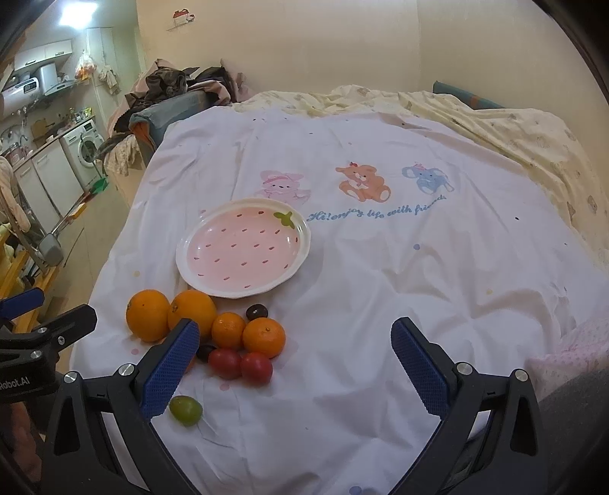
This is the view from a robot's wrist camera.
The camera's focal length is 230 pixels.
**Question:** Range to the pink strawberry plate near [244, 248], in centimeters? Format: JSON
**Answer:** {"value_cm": 35.3}

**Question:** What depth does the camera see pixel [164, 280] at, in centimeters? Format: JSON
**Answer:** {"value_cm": 29.8}

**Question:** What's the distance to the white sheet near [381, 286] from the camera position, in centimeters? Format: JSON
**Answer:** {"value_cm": 27.4}

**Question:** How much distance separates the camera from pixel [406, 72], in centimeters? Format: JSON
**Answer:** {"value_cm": 119.7}

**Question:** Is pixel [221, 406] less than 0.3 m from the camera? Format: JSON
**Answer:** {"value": true}

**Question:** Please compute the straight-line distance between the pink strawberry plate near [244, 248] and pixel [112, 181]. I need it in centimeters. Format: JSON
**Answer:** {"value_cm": 90.0}

